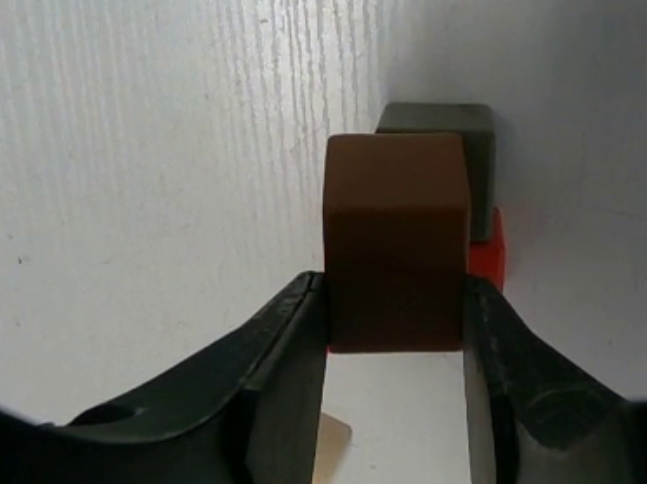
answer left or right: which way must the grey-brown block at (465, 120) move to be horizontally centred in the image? Left.
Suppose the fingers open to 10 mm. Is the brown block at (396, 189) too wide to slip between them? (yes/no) Yes.
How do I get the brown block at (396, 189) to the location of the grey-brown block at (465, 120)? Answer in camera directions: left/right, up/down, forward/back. Right 16 mm; up 18 mm; forward 29 mm.
